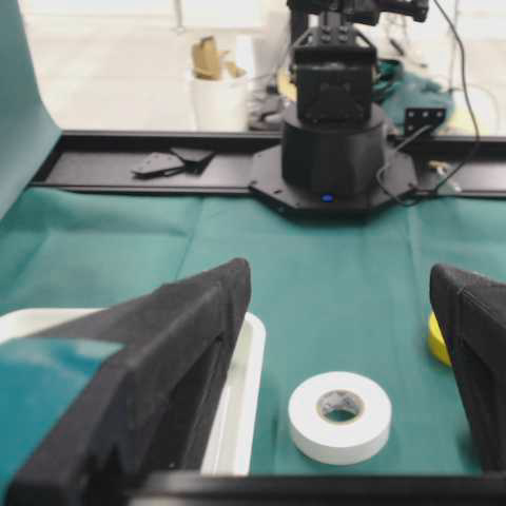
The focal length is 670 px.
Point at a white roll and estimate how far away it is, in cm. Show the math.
Location: (333, 442)
Edges: (289, 418), (390, 418)
Size in pixels = 390 − 289 = 101 px
Physical size ≈ 7.4 cm
Depth = focal length × physical size ÷ size in pixels = 670 × 7.4 ÷ 101 = 49.1 cm
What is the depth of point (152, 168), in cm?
87.3
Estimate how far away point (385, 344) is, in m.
0.592
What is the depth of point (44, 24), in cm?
392.0
